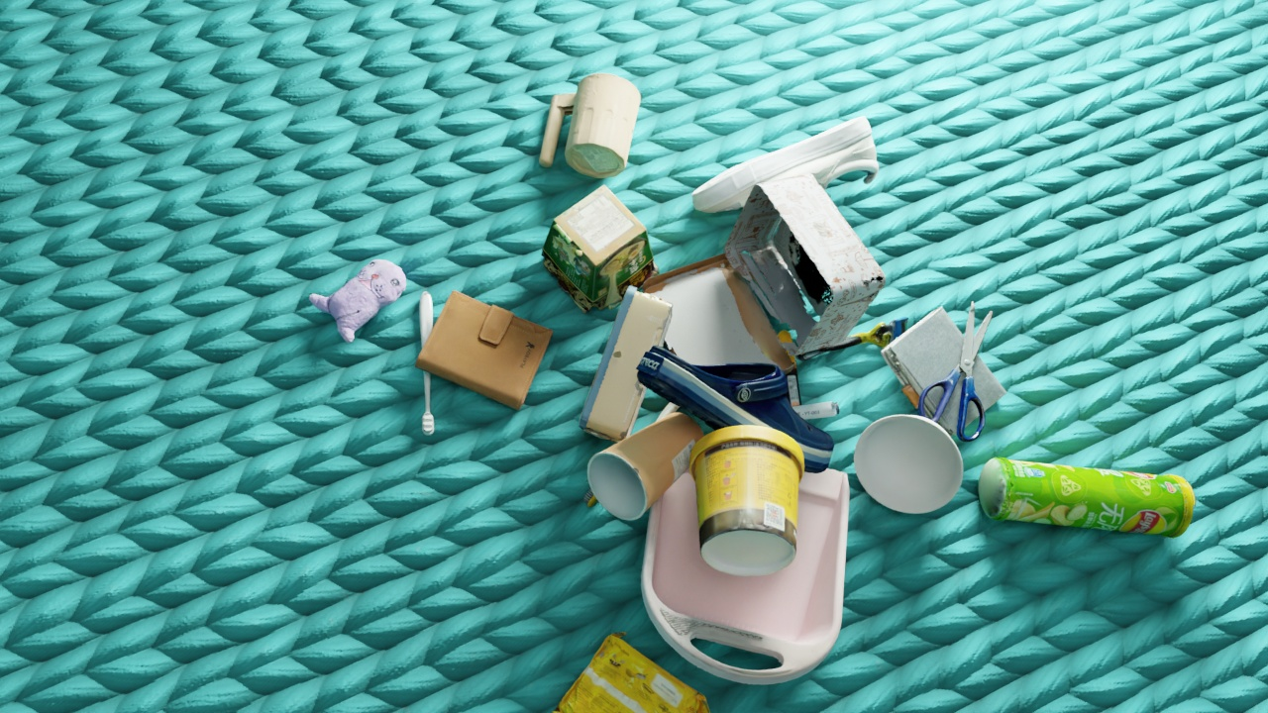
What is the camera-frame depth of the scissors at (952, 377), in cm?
106.7
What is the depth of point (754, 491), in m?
0.858
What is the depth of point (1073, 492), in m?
0.989
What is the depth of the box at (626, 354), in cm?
102.2
